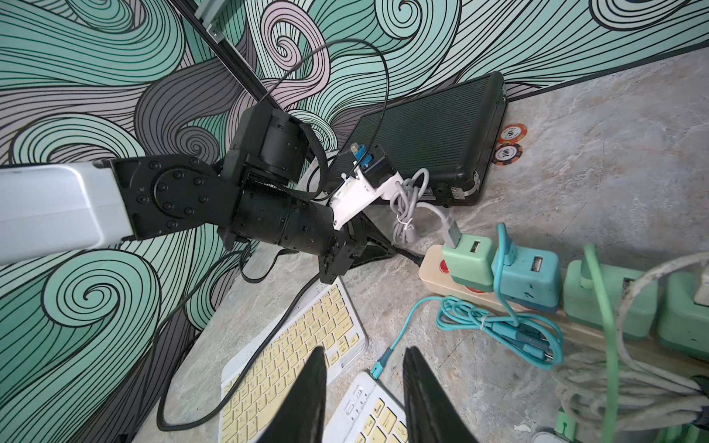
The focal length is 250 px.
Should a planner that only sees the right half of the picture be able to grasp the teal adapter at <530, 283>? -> yes
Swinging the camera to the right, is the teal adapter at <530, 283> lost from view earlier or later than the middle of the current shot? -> later
